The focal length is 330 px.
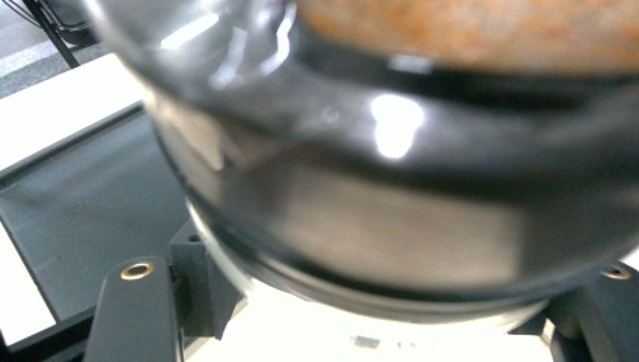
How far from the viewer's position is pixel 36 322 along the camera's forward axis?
214 mm

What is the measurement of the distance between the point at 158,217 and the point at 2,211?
122 millimetres

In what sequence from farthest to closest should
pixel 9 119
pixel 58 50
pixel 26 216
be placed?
pixel 58 50
pixel 9 119
pixel 26 216

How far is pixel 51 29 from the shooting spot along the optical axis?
48.53 inches

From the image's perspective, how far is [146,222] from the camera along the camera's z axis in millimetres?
258

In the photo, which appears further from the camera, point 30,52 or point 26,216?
point 30,52

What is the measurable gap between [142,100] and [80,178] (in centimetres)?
9.8

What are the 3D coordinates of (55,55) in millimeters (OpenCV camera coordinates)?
(-1043, -498, 1279)

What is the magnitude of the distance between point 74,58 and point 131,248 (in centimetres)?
139.0

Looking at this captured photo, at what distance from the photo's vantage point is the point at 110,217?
0.259 meters

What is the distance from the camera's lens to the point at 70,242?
248 millimetres

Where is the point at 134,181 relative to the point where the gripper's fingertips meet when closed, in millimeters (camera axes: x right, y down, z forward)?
(-167, -7, 164)

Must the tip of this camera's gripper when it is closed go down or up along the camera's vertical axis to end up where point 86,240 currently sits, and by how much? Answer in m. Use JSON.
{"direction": "down", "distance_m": 0.038}

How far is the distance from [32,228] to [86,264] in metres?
0.058

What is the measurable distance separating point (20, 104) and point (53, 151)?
0.076 m

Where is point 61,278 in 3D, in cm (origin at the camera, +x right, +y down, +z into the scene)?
(-18.6, 7.0, 23.3)

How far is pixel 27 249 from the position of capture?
0.243 meters

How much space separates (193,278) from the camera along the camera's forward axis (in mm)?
72

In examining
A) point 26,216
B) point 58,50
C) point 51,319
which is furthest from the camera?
point 58,50

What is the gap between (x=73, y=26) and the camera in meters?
1.227

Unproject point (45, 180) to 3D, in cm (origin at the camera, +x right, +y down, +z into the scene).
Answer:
(-23.1, -0.1, 27.3)

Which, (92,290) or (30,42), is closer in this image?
(92,290)

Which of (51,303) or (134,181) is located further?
(134,181)

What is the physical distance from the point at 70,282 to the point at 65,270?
0.036 feet

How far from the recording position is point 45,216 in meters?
0.257

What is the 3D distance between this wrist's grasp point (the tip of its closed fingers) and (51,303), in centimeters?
23.6
